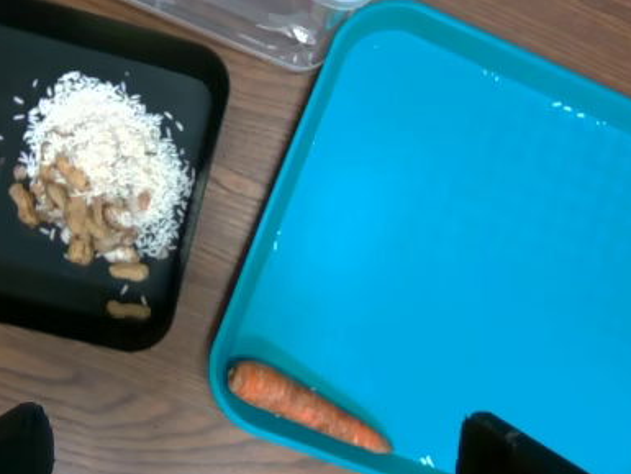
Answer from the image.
> Estimate how much forward motion is left before the fingertips draw even with the carrot. Report lengths in cm. A rough figure will do. Say it as you would aloud.
nineteen centimetres
